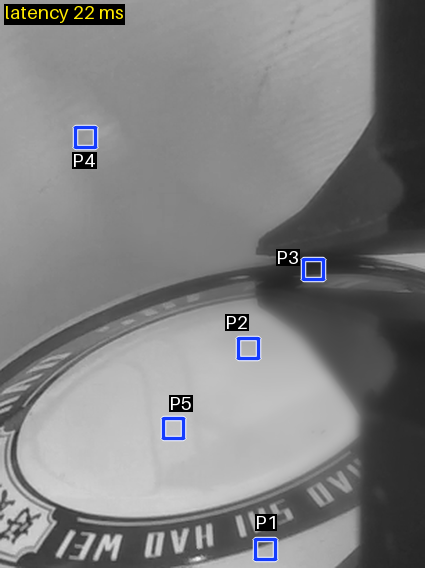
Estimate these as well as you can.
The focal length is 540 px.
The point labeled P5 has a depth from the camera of 21.2 cm.
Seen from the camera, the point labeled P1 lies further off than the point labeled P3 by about 13.9 cm.
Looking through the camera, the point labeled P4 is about 17.4 cm away.
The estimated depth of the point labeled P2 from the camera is 19.4 cm.
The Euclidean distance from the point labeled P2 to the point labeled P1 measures 13.8 cm.
